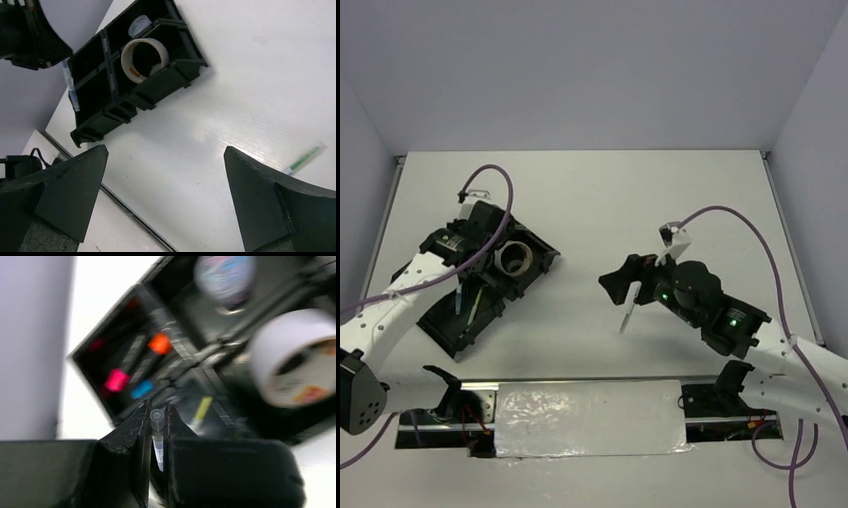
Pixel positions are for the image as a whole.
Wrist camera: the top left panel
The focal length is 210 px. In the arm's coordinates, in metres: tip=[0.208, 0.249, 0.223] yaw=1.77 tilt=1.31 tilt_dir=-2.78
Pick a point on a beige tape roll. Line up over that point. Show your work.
Beige tape roll: pixel (144, 59)
Spot straight below the gripper: (242, 181)
Gap right in the image ~ -0.169 m
Gap up in the image ~ 0.272 m
Image right, in the arm's axes = (cos(yaw), sin(yaw)) = (cos(1.77), sin(1.77)) = (-0.198, 0.980)
Image up, in the arm's axes = (-sin(yaw), cos(yaw)) = (-0.980, -0.198)
Move = gap right * image right + gap up * image up = -0.169 * (-0.198, 0.980) + 0.272 * (-0.980, -0.198) = (-0.233, -0.219) m
Target = tip + move = (0.208, 0.249) + (-0.233, -0.219) = (-0.025, 0.030) m
Length of the move = sqrt((-0.233)**2 + (-0.219)**2) = 0.320 m
Already lined up (within 0.02 m)? 0.320 >= 0.02, so no
